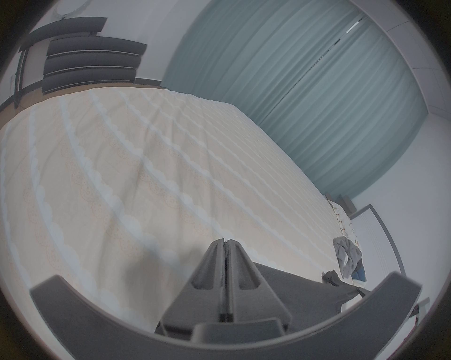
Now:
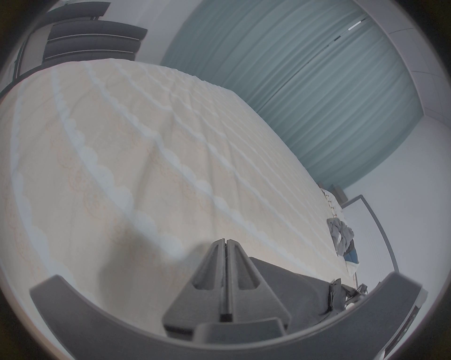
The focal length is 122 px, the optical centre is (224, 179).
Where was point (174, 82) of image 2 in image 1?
[158, 109]
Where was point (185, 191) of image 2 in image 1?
[147, 267]
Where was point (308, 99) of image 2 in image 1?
[311, 108]
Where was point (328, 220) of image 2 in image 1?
[335, 240]
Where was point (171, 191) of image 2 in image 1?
[132, 269]
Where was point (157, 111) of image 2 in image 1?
[125, 160]
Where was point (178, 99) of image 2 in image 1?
[156, 134]
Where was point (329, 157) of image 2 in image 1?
[336, 167]
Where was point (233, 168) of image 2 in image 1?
[213, 220]
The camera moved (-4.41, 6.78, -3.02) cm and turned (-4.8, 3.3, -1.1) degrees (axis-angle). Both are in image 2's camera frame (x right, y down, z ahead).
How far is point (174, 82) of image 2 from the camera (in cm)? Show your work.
Match in image 1: (158, 109)
Lens distortion: too large to triangulate
Estimated depth ≈ 28.3 cm
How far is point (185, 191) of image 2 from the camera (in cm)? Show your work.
Match in image 1: (147, 267)
Lens distortion: too large to triangulate
Estimated depth ≈ 12.9 cm
